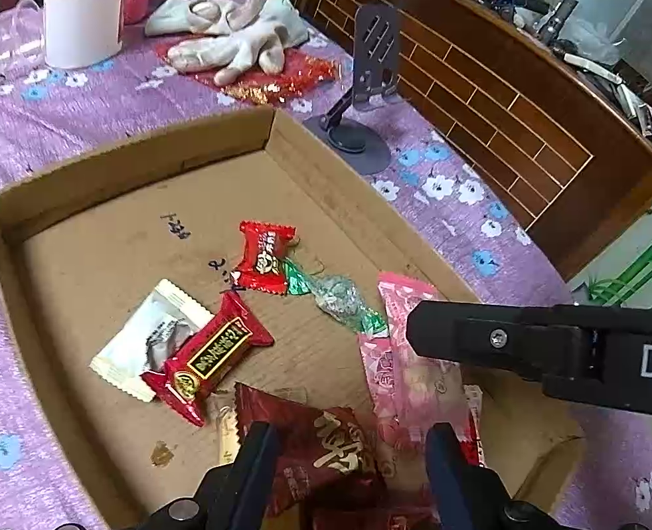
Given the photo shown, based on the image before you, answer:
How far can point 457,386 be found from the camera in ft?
0.592

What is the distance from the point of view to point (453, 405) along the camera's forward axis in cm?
17.5

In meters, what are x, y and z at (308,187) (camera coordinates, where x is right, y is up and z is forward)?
(-0.013, 0.055, 0.284)

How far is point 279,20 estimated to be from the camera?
38.2 centimetres

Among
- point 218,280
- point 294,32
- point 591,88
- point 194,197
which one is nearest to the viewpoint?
point 218,280

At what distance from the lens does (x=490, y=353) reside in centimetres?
10.8

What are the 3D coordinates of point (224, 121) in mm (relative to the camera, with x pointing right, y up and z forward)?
(-68, 98, 258)

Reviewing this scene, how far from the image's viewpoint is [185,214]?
0.241 metres

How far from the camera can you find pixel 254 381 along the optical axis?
0.188 metres

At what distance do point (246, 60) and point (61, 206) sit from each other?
9.14 inches

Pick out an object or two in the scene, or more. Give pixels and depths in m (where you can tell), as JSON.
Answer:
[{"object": "dark red packet", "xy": [337, 452], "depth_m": 0.144}, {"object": "white jar", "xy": [81, 20]}, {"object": "shallow cardboard box", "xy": [25, 293], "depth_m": 0.175}, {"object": "grey phone stand", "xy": [364, 87], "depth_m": 0.287}, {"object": "wooden cabinet", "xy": [490, 87], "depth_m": 0.803}]

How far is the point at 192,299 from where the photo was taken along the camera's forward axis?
192mm

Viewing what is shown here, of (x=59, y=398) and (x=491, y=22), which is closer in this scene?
(x=59, y=398)

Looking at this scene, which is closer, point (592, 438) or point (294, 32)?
point (592, 438)

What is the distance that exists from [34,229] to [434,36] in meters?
0.945

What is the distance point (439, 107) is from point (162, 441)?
37.66 inches

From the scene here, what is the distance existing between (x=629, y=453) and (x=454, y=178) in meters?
0.271

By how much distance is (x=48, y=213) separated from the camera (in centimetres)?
20.1
